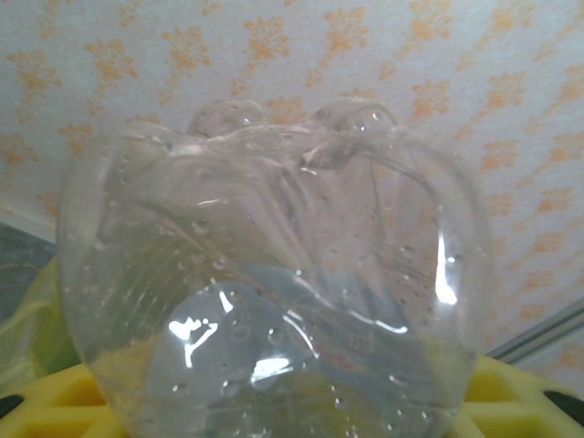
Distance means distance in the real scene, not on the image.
est. distance the point at <570, 173> to the point at <504, 356>	447 mm.
distance from camera to the point at <504, 356>	782 mm.
the point at <218, 46> camera range	420 mm.
